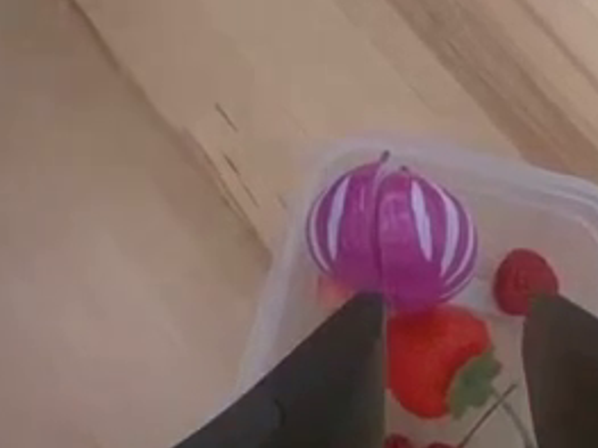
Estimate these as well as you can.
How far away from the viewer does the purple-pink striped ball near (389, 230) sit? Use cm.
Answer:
22.4 cm.
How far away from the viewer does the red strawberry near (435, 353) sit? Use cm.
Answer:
25.6 cm.
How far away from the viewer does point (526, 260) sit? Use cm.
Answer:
28.2 cm.
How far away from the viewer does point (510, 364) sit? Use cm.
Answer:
28.8 cm.
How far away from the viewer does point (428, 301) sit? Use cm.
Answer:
23.1 cm.
